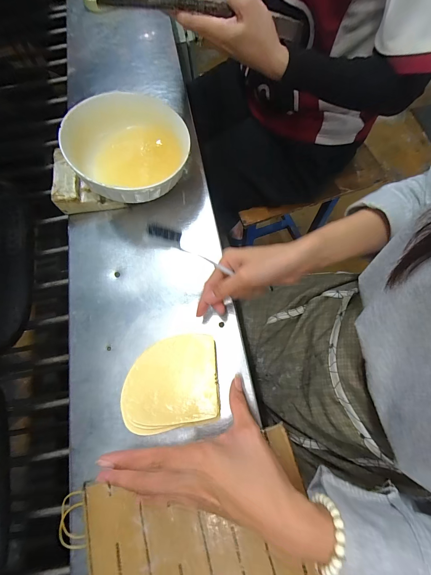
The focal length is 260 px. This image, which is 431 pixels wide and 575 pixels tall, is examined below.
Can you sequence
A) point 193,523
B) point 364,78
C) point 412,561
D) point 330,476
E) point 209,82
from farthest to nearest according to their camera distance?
1. point 209,82
2. point 364,78
3. point 193,523
4. point 330,476
5. point 412,561

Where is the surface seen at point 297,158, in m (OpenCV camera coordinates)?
(0.178, -0.280, 0.573)

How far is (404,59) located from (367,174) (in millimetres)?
362

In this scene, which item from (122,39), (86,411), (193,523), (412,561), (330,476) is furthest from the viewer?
(122,39)

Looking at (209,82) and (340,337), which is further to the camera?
(209,82)

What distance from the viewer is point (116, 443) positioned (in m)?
0.323

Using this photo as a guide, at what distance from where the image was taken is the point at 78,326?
1.225ft

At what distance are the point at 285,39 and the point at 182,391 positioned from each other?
1.587 feet

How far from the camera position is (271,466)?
0.231 metres

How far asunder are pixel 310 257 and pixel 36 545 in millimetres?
501

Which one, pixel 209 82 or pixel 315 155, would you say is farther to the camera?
pixel 209 82

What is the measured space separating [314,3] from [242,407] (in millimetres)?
556

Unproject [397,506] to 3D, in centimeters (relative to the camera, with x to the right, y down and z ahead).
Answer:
(16.7, 20.1, 24.2)

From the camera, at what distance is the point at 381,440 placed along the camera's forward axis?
0.322 m

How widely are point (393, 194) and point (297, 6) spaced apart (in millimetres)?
319

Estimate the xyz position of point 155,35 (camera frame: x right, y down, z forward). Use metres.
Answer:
(-0.127, -0.531, 0.557)

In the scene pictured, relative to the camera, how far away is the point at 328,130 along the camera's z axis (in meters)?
0.540

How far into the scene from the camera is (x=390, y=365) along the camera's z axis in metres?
0.246

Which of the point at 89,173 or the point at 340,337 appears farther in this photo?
the point at 89,173

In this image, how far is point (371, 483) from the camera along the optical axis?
1.215 feet

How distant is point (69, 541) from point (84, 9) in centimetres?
101.6

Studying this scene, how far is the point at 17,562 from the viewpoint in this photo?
1.062 feet

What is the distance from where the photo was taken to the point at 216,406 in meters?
0.312
